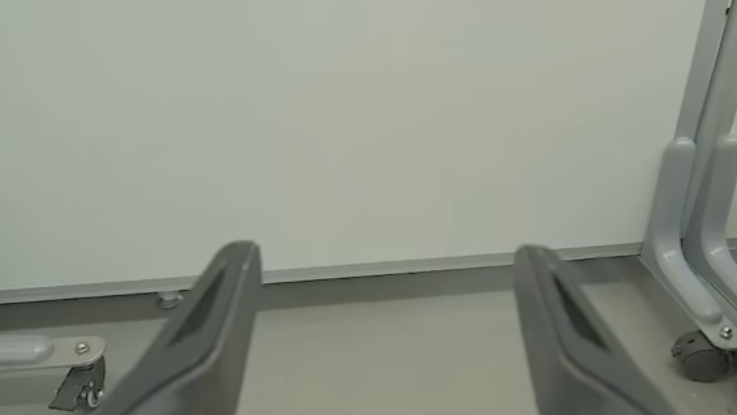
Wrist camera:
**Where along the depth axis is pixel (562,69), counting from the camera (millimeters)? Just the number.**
795

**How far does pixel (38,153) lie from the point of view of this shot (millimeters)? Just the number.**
773

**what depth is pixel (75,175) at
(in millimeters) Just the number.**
790

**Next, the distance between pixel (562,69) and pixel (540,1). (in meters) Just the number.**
0.087

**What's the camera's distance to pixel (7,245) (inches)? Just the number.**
32.4

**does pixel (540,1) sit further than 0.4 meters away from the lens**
Yes

